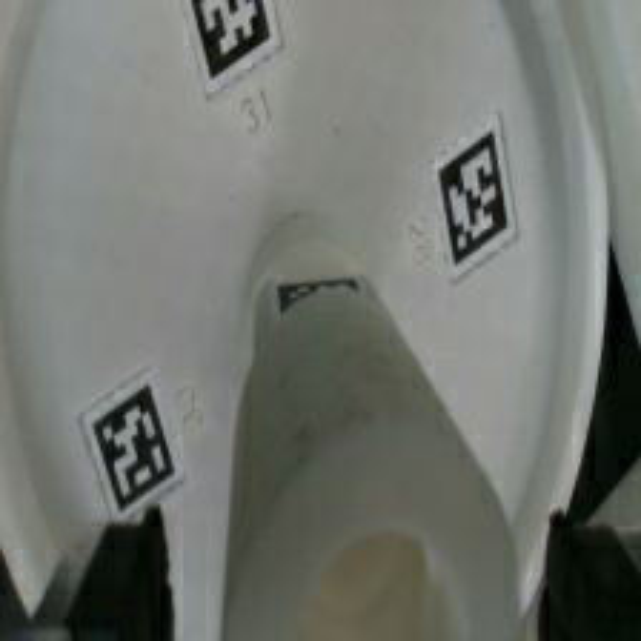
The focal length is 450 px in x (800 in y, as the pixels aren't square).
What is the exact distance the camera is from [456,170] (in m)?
0.15

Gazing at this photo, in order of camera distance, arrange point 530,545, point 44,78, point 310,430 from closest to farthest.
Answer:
point 310,430 < point 44,78 < point 530,545

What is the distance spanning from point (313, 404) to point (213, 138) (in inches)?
3.73

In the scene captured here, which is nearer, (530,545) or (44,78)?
(44,78)

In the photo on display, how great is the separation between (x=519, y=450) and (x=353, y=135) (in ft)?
0.31

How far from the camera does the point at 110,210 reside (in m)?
0.14

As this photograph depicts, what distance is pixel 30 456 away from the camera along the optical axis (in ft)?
0.49

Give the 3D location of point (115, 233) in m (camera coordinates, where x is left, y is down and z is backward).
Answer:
(0.066, -0.015, -0.143)

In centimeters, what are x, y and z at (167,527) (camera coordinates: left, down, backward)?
(5.6, 4.2, -16.1)

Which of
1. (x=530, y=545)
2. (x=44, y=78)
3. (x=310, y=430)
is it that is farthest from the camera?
(x=530, y=545)

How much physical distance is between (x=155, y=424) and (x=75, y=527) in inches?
1.35

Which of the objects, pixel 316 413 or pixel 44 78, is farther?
pixel 44 78

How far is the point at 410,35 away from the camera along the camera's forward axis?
146mm

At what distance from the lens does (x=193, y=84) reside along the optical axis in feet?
0.46

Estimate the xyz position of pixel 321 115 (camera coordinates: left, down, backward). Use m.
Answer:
(0.001, -0.036, -0.146)

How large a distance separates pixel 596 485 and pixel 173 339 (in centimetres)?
16.7

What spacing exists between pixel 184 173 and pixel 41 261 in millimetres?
47

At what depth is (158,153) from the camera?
0.14 metres

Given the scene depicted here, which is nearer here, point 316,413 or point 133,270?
point 316,413

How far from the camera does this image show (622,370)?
0.581ft

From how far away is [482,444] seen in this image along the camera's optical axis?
0.565ft

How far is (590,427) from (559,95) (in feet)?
0.25

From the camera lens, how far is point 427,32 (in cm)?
14.6
